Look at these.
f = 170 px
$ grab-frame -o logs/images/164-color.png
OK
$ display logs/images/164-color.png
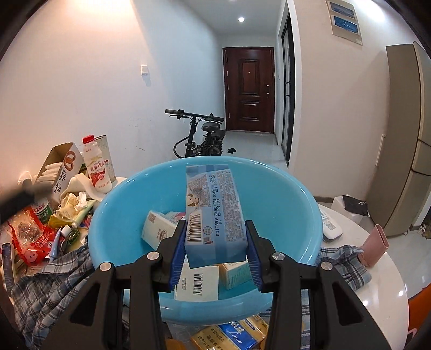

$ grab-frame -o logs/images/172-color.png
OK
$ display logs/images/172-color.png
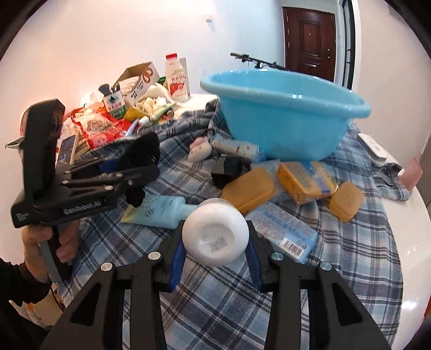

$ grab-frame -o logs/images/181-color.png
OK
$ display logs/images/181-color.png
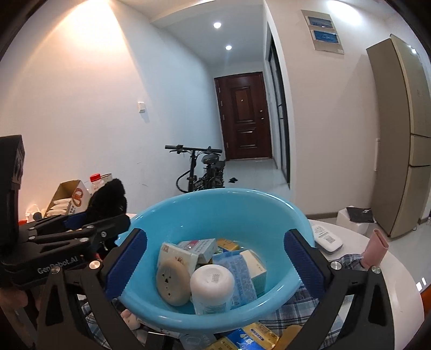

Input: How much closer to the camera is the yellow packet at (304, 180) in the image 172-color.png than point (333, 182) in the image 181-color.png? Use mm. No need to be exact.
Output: 1094 mm
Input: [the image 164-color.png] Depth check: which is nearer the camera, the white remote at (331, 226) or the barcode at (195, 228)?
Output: the barcode
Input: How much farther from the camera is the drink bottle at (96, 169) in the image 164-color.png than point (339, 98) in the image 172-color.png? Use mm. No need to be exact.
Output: 167 mm
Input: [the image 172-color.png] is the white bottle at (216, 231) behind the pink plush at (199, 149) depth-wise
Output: no
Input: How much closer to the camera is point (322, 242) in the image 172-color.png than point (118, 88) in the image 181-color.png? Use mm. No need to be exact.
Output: 792 mm
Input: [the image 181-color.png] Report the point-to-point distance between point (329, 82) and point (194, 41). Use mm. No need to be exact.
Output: 2148 mm
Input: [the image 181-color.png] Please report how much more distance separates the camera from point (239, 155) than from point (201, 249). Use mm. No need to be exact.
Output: 3746 mm
